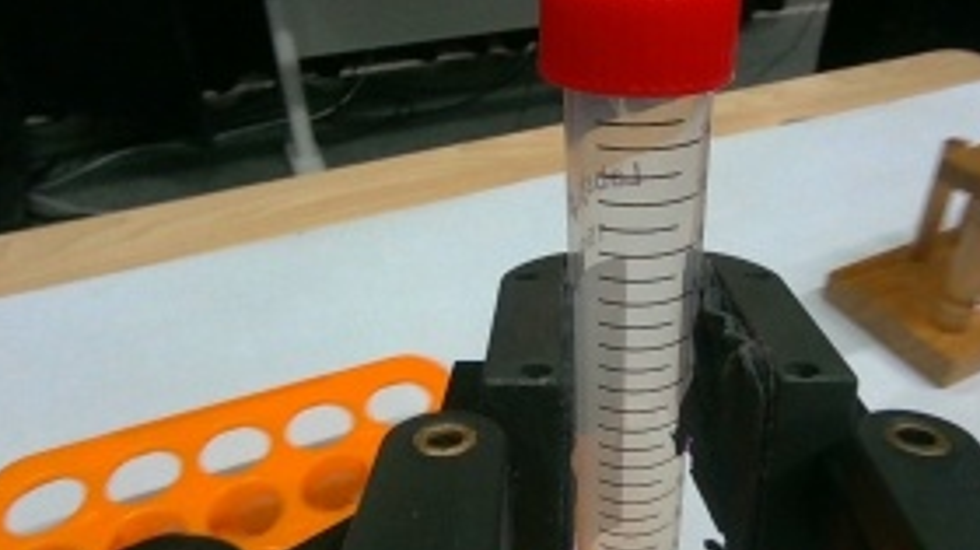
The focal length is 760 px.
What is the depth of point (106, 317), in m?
0.322
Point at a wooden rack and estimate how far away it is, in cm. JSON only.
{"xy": [967, 296], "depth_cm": 29.0}
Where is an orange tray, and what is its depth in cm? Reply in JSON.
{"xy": [281, 432], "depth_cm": 21.0}
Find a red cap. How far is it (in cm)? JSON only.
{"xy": [638, 26], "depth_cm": 6.3}
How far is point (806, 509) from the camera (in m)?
0.079
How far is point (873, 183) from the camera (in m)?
0.432
